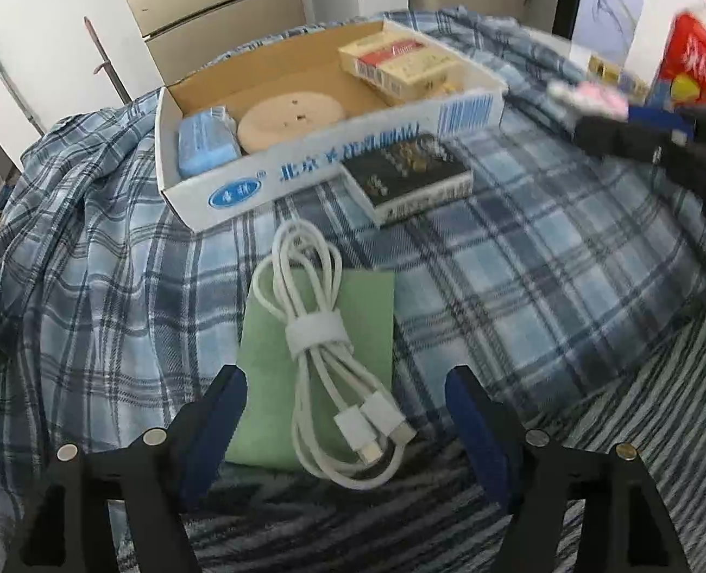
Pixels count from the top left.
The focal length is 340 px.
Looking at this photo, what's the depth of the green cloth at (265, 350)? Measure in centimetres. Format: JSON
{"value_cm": 14.5}

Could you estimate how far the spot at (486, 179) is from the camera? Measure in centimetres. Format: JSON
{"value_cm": 19.6}

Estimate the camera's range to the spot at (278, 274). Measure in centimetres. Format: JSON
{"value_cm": 14.8}

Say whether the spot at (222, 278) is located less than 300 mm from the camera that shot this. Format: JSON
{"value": true}

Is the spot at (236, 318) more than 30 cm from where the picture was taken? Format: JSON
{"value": false}

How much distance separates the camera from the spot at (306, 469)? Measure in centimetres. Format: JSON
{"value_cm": 11.5}

